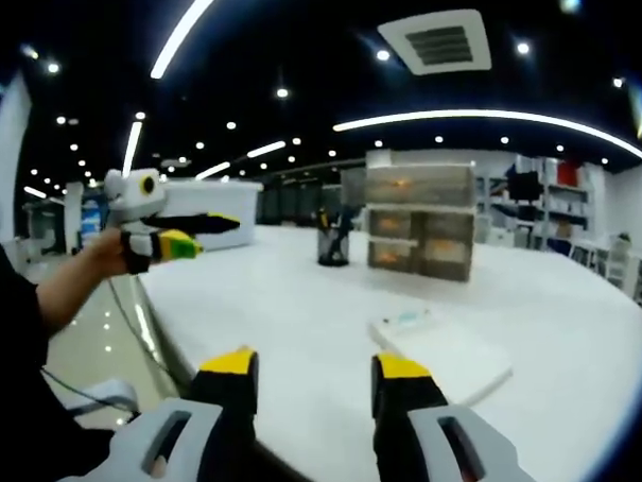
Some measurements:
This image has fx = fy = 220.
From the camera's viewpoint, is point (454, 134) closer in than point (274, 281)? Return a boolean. false
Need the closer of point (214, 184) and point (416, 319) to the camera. point (416, 319)
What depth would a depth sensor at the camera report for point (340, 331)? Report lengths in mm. about 238 mm
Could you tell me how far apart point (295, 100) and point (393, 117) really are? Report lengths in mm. about 1684 mm
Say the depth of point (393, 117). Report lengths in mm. about 3339 mm
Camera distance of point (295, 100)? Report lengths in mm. about 3241 mm
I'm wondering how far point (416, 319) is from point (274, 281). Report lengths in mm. about 273 mm
